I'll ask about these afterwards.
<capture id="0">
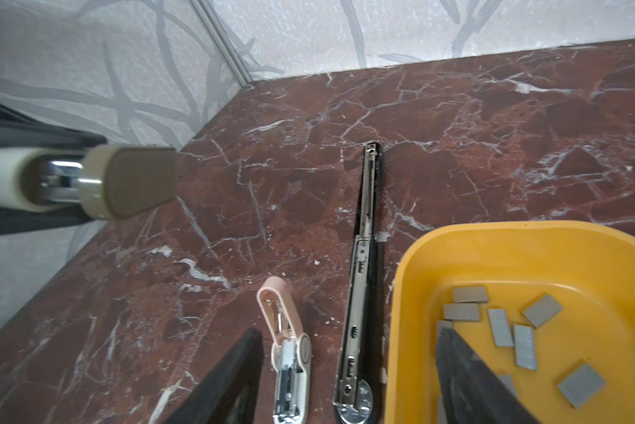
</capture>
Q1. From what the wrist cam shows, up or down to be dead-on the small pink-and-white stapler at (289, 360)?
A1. down

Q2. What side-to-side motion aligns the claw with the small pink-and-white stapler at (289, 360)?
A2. 4.8 cm to the left

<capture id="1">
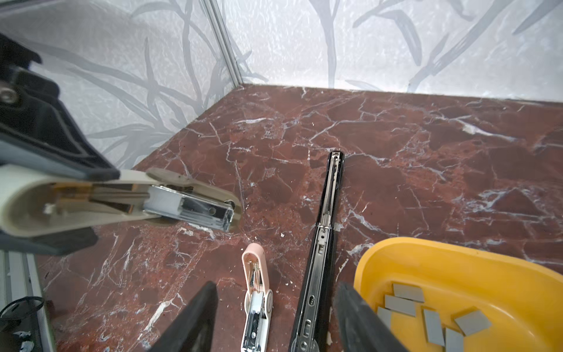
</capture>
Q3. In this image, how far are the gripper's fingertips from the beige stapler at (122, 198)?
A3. 8.5 cm

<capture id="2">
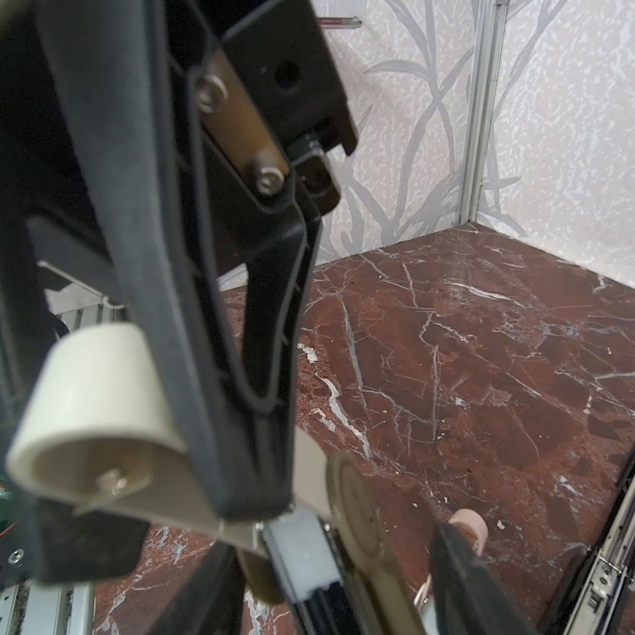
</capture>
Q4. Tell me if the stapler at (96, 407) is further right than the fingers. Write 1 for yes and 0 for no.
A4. 0

